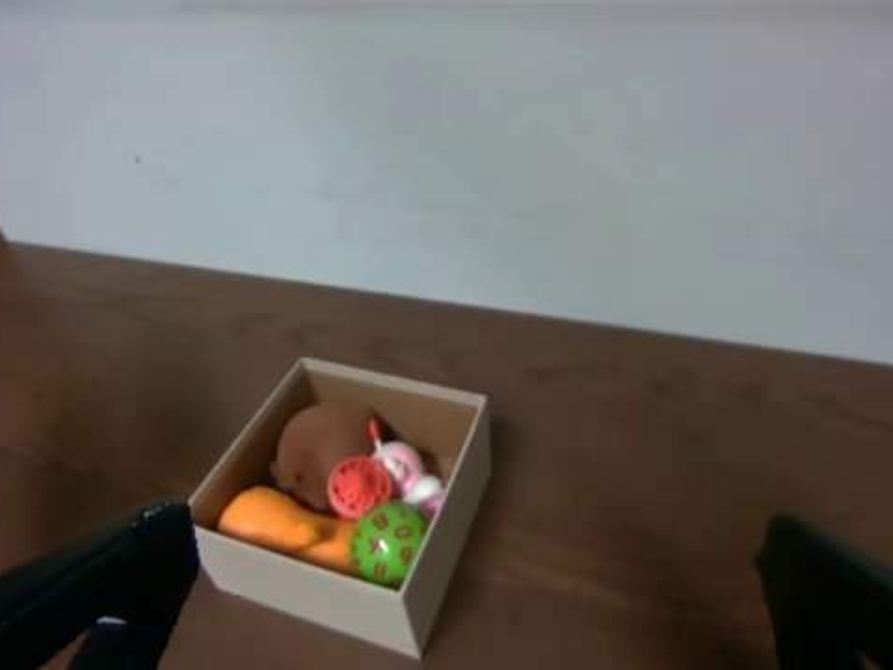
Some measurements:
Query: The green ball: left or right of the hand?
Result: Left, I think.
Query: The brown plush: left or right of the hand?
Result: Left, I think.
Query: How deep is the green ball relative to the fingertips, in the gripper's pointing direction? [centimeters]
Result: Around 26.9 cm to go.
Query: How far is it, along the gripper's heading, from the fingertips to the brown plush? [centimeters]
Result: The brown plush is 36.3 cm ahead.
